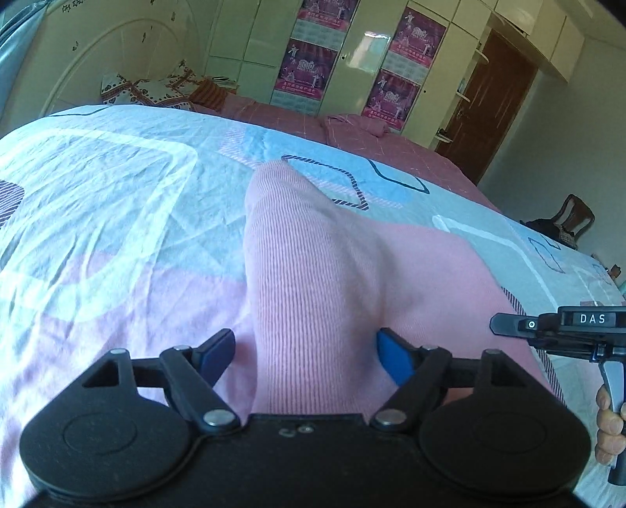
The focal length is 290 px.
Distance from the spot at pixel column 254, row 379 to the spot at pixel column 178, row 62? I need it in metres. Around 1.735 metres.
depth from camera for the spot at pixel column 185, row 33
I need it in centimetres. Around 112.2 centimetres.
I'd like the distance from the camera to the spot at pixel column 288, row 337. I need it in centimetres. Around 12.1 centimetres.
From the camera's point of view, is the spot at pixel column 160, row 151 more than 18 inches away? No.
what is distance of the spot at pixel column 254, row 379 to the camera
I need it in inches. Around 5.8 inches.
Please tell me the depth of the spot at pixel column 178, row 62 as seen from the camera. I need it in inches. Around 47.8 inches.
